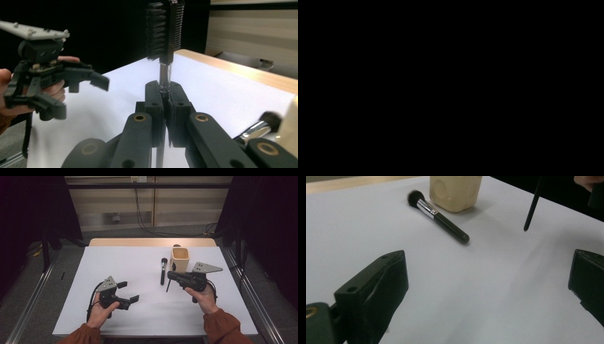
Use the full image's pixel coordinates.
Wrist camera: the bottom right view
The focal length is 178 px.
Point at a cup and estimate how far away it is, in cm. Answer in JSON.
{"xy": [457, 178], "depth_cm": 30.6}
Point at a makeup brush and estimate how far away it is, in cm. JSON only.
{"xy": [437, 217], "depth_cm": 30.6}
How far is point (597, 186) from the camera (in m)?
0.243
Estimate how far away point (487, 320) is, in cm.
18.9
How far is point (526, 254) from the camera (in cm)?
29.6
